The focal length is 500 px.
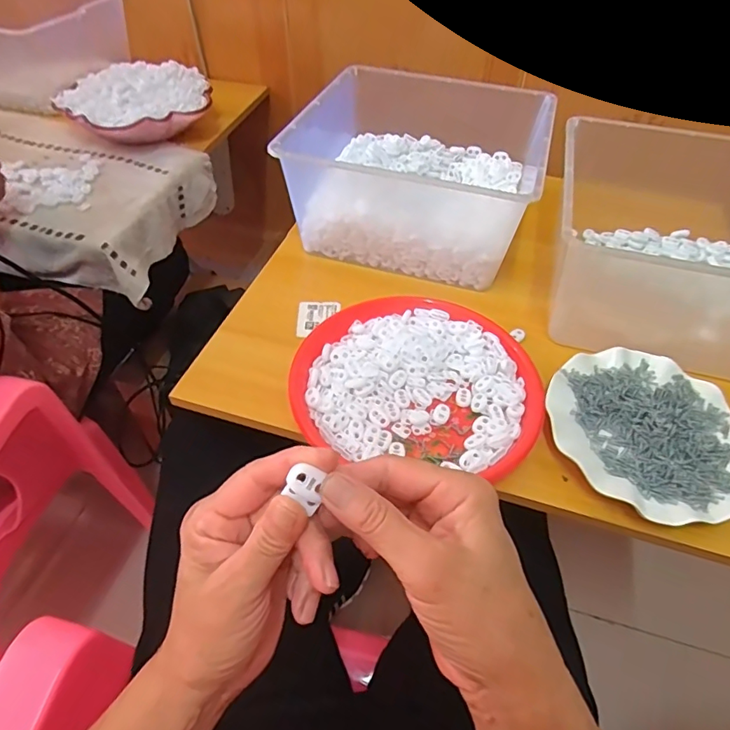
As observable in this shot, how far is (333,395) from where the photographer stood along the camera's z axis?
486 millimetres

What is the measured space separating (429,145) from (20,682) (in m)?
0.74

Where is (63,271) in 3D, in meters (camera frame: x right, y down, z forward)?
(-0.406, -0.125, 0.675)

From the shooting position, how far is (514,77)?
84.3cm

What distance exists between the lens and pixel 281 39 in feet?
2.96

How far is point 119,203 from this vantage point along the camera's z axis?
2.288ft

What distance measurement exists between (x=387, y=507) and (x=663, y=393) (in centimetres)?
39.1

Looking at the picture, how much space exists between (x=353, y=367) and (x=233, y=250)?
0.85 metres

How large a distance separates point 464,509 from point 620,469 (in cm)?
28.1

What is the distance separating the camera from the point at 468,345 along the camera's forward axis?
1.719 feet

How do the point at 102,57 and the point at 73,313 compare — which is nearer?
the point at 73,313

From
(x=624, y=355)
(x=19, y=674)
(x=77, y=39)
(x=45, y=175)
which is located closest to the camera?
(x=19, y=674)

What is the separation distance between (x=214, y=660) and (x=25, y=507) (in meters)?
0.50

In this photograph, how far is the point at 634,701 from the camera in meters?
0.75

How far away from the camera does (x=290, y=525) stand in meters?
0.23

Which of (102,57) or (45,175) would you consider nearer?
(45,175)

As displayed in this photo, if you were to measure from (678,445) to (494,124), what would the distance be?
47.4cm

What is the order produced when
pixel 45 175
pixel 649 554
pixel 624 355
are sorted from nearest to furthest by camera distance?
pixel 624 355 < pixel 45 175 < pixel 649 554

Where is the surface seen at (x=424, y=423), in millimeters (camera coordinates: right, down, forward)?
(57, 56, 478)

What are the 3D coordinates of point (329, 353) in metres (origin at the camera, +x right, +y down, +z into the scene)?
(-0.037, -0.012, 0.520)

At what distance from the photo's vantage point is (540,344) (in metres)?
0.56

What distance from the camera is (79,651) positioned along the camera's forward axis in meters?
0.35
